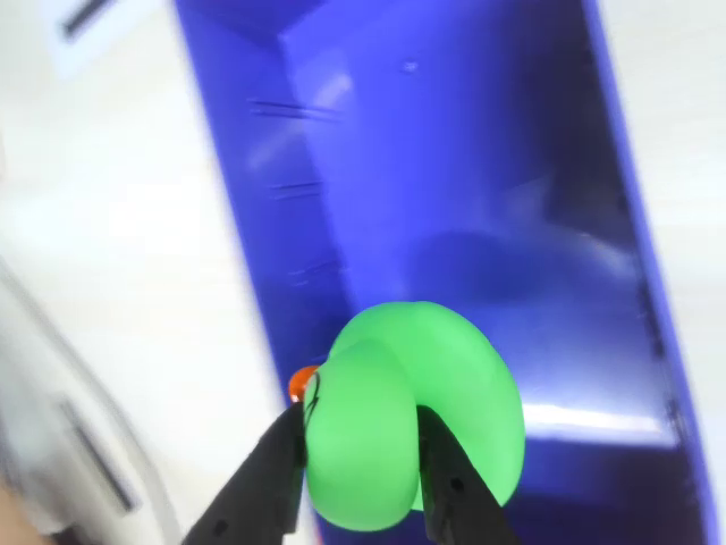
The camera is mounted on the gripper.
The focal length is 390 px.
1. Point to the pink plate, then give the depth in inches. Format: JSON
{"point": null, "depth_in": null}
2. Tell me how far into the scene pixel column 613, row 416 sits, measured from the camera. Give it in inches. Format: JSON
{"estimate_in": 5.4}
